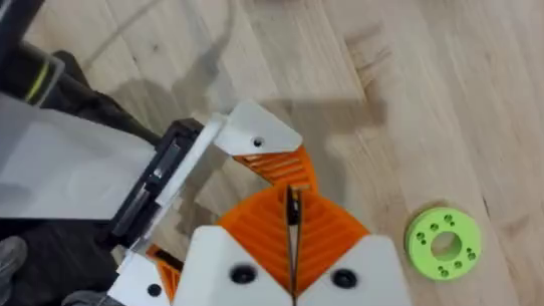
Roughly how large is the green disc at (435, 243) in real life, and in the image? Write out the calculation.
Actual size ≈ 8.9 cm
Opposite edges: (405, 243), (480, 243)
Size in pixels = 480 − 405 = 75 px
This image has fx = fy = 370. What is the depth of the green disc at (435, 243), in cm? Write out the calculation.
Distance = focal length × actual size ÷ size in pixels = 370 × 8.9 ÷ 75 = 43.9 cm
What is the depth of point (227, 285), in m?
0.130
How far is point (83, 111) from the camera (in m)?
0.243
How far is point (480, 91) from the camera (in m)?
0.429
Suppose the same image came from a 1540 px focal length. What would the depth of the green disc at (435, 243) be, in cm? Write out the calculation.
Distance = focal length × actual size ÷ size in pixels = 1540 × 8.9 ÷ 75 = 182.7 cm
